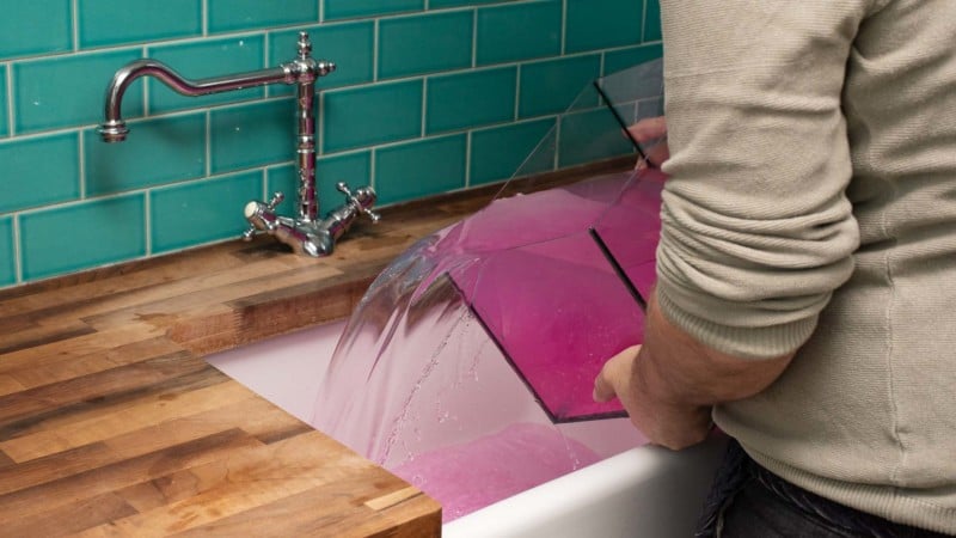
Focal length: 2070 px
(1) How long is it, the chrome faucet @ (307,193)? Measure in meters. Return JSON.
Solution: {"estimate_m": 0.37}
(2) Looking at this photo, what's the depth of the curved faucet spout @ (181,86)? Measure in meters. Return JSON.
Solution: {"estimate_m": 2.46}
(3) I'd like the real length of the ribbed cuff @ (737,331), please. Measure in meters. Return JSON.
Solution: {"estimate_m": 0.13}
(4) How long is the curved faucet spout @ (181,86) please? Measure in meters. Return JSON.
Solution: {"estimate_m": 0.23}
(5) How far is the curved faucet spout @ (181,86) away from the ribbed cuff @ (737,331)? Measure in meters. Return JSON.
Solution: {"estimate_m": 0.93}
(6) Does the chrome faucet @ (307,193) fit in 0.6m of space side to side? Return JSON.
Solution: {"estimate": true}
(7) Find which of the teal subway tile @ (71,93) and the ribbed cuff @ (737,331) lies farther from the camera. Return JSON.
Solution: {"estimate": "teal subway tile"}
